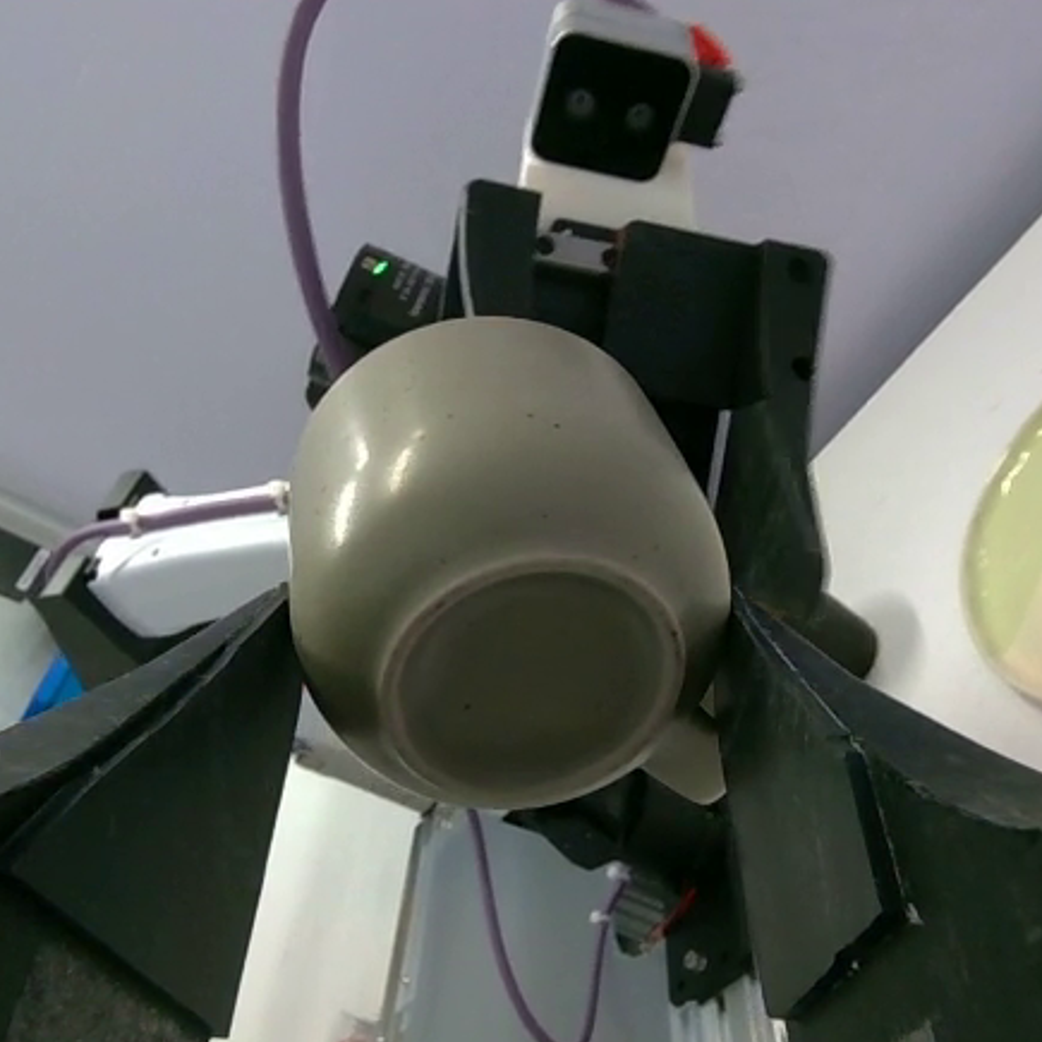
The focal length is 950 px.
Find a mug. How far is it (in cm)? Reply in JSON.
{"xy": [509, 590], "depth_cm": 11.6}
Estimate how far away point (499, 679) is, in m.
0.122
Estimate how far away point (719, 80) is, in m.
0.266
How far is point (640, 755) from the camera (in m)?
0.134
